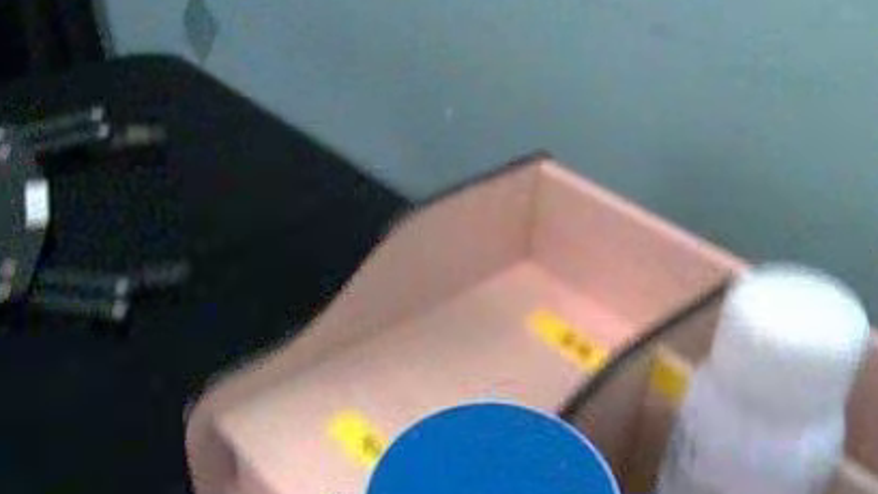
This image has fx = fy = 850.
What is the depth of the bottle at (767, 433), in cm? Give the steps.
Actual size: about 4.3 cm
Opposite edges: (683, 400), (839, 462)
Apparent size = sqrt((839 - 683)^2 + (462 - 400)^2) = 168 px
Distance from the camera = focal length * actual size / apparent size = 850 * 4.3 / 168 = 21.8 cm
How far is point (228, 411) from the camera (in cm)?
32.2
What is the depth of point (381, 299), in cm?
35.5
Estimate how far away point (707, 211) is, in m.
0.44
